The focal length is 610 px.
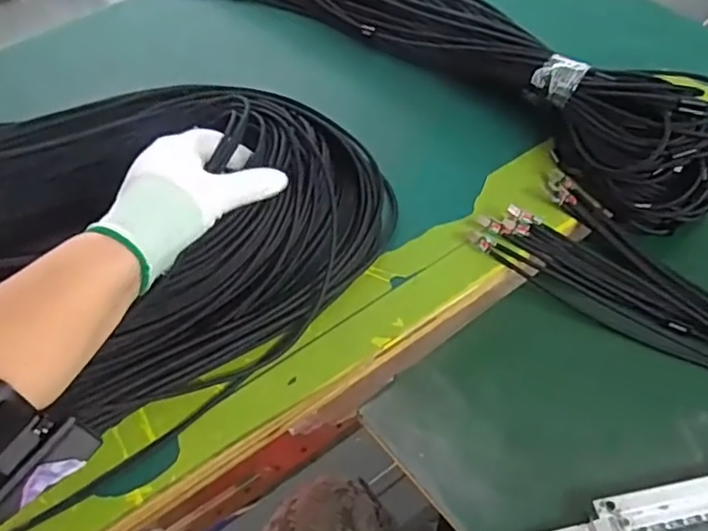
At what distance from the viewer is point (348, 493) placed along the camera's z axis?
2.097ft

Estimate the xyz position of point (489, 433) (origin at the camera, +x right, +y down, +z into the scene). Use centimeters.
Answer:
(9.4, 11.8, 42.3)

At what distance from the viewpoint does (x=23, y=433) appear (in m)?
0.328

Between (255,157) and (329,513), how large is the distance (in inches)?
14.24

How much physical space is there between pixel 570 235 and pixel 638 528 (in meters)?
0.242

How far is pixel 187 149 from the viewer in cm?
43.2

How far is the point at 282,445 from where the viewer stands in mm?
764

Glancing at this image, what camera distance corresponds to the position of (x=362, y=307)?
1.559ft

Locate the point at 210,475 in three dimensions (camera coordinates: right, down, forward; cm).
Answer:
(-9.7, 14.2, 40.5)

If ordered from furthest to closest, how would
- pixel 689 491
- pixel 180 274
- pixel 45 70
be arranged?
1. pixel 45 70
2. pixel 180 274
3. pixel 689 491

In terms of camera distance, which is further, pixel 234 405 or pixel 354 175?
pixel 354 175

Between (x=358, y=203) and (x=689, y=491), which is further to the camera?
(x=358, y=203)

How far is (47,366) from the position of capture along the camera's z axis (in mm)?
334

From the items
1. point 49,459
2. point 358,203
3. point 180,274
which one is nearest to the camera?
point 49,459

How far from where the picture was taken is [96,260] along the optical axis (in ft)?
1.160

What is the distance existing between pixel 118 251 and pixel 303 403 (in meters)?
0.166

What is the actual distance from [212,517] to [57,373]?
0.473 m

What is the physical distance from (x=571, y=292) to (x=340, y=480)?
1.039 ft

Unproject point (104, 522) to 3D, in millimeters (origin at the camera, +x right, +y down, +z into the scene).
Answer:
(-160, 165, 384)

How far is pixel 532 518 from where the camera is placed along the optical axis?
0.387m

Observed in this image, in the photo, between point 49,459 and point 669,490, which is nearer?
point 49,459

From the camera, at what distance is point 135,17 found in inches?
29.85

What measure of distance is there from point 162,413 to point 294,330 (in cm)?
11.1
